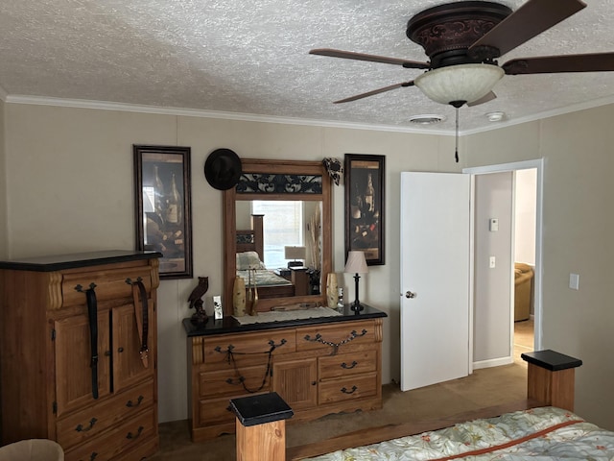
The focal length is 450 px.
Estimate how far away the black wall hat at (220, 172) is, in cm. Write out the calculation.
Edge pixels: (222, 148), (222, 191)
Real size ≈ 34.5 cm
Size in the image = 191 - 148 = 43 px
Distance = focal length * real size / size in the image = 450 * 34.5 / 43 = 361.0 cm
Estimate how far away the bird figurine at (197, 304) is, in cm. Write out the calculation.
Edge pixels: (199, 276), (198, 326)
Real size ≈ 37.9 cm
Size in the image = sqrt((199 - 198)^2 + (326 - 276)^2) = 50 px
Distance = focal length * real size / size in the image = 450 * 37.9 / 50 = 341.1 cm
